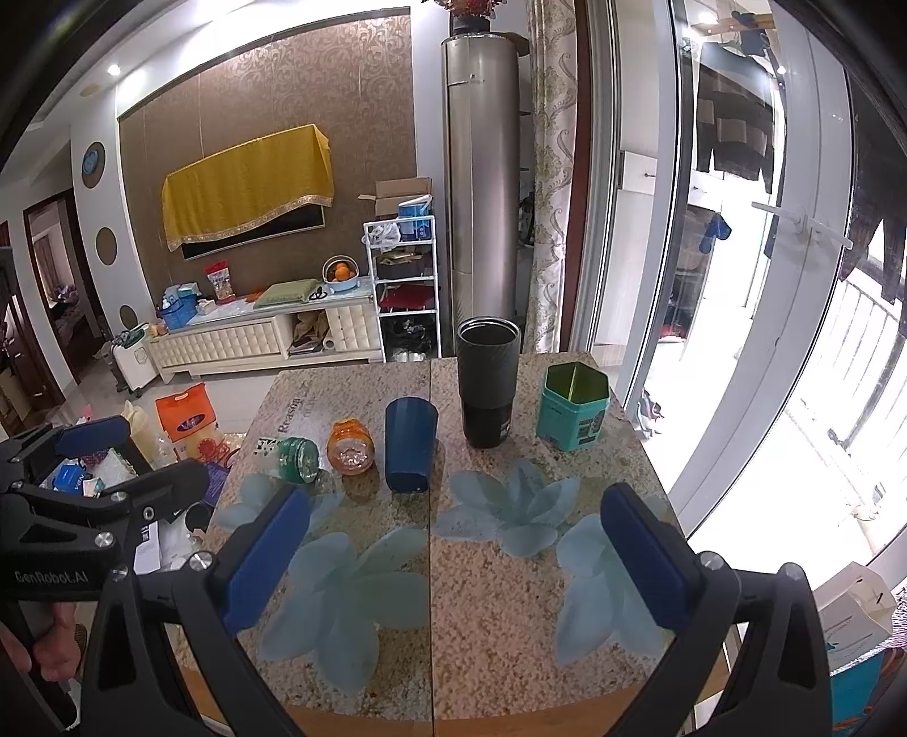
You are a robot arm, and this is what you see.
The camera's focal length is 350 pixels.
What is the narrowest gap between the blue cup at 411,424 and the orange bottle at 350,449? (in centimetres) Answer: around 2.3 centimeters
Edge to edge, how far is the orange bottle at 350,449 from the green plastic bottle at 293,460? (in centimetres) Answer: around 2.6 centimeters
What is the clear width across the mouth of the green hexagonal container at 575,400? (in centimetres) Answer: around 9.3 centimeters
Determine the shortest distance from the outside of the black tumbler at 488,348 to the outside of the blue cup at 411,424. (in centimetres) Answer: around 3.2 centimeters
